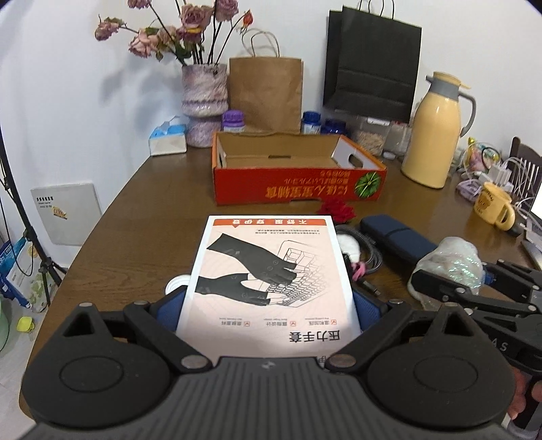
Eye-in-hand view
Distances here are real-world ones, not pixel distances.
Tell me the distance between pixel x=121, y=375 and pixel x=453, y=357.
Answer: 8.9 cm
Is pixel x=173, y=231 nearer the camera than pixel x=121, y=375, or is it the reverse?
Answer: pixel x=121, y=375
does pixel x=453, y=357 sit further than 10 cm away from the lens
(Y/N)
Answer: N
How far from the camera would you say pixel x=307, y=157 is?
Answer: 64.9 cm
